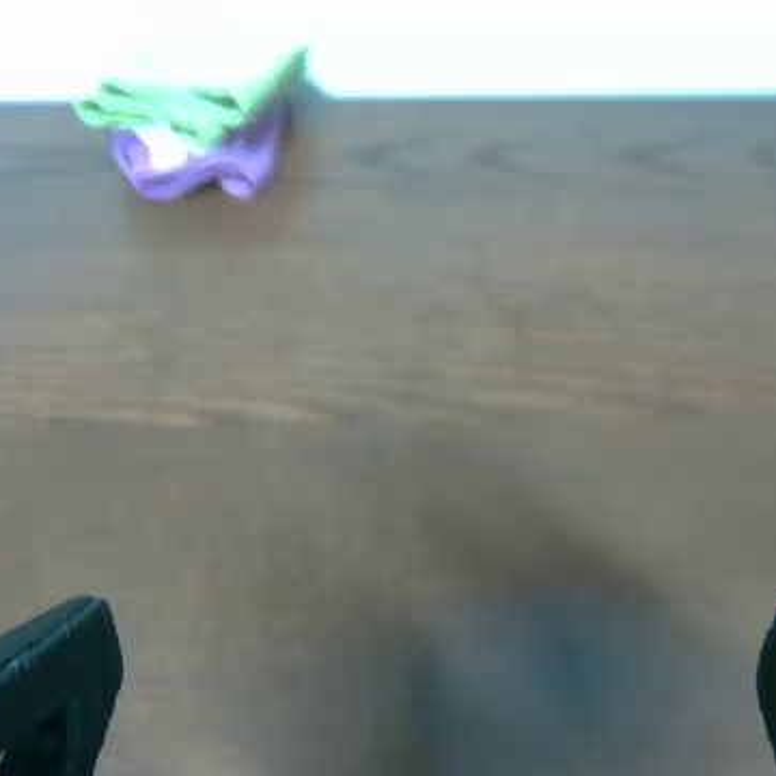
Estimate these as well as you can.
(1) The gripper needs to line up with the lime-green cloth at 205,111; what side-to-side move does that take? Measure in inches.
Solution: 5.7in to the left
(2) From the wrist camera view, is the purple cloth at 240,162 on the gripper's left side? Yes or no?
Solution: Yes
(3) find the forward offset of the lime-green cloth at 205,111 from the fingertips along the approach axis
Measure in inches.
Solution: 15.9in
(4) Ignoring left-right and up-down, how far ahead of the fingers along the approach axis is the purple cloth at 240,162? Measure in inches.
Solution: 16.0in
(5) How much should the hand move up or down, in its own frame, to line up with the lime-green cloth at 205,111? Measure in inches.
Solution: 1.4in up
